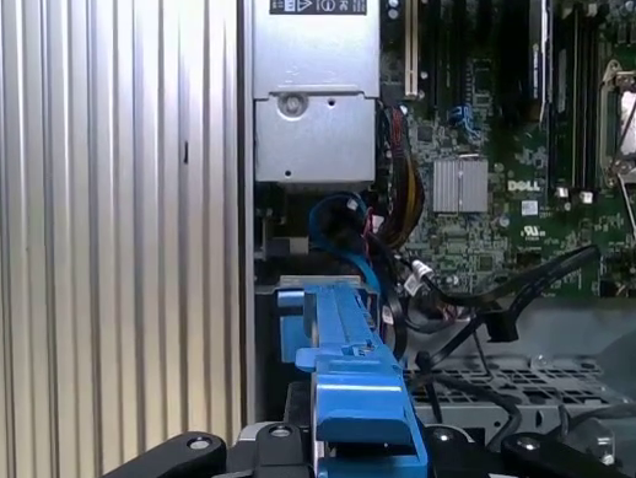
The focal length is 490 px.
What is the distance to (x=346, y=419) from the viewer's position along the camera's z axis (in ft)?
0.325

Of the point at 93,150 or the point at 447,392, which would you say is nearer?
the point at 447,392

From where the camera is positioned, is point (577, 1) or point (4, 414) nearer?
point (577, 1)

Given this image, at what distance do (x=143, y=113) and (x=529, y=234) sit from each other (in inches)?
13.44

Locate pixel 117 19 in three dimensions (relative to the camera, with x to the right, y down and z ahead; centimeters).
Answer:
(-17.3, -18.9, 41.4)

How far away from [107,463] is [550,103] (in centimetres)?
48.5

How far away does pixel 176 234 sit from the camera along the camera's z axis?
41.7cm

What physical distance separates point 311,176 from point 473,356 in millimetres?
247

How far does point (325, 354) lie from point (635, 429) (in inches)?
11.79

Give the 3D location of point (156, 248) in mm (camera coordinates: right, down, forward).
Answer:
(-140, 9, 417)

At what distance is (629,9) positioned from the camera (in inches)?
15.52

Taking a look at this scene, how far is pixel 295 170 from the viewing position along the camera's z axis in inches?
9.97

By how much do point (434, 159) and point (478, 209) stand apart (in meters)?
0.054

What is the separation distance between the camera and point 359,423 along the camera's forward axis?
99 millimetres

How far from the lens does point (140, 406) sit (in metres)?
0.421

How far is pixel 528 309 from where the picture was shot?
0.418 metres

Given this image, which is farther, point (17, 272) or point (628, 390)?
point (17, 272)

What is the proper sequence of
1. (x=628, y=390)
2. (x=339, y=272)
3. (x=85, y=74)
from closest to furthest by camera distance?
(x=339, y=272), (x=628, y=390), (x=85, y=74)

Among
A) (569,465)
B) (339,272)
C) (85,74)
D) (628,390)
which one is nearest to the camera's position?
(569,465)

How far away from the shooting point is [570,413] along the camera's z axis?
313 millimetres

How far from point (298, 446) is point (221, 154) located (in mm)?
345

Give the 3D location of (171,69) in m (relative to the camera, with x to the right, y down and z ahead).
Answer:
(-0.126, -0.146, 0.416)

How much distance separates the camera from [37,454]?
41.7 cm
